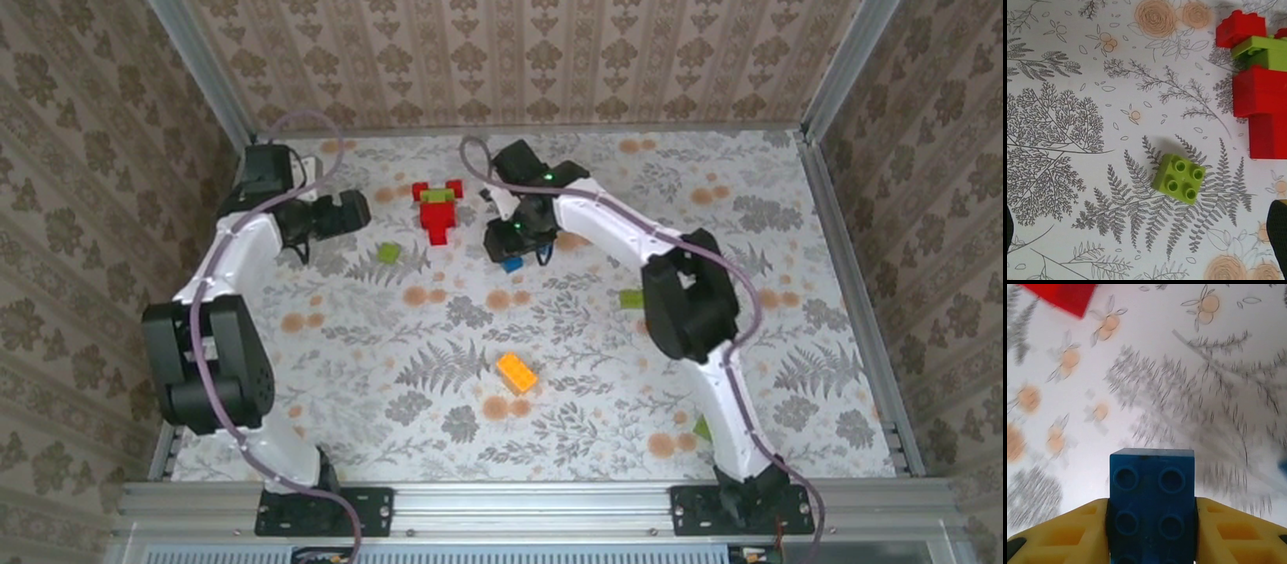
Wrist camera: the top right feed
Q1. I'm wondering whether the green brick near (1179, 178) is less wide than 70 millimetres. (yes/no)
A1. yes

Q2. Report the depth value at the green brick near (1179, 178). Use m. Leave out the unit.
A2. 0.208

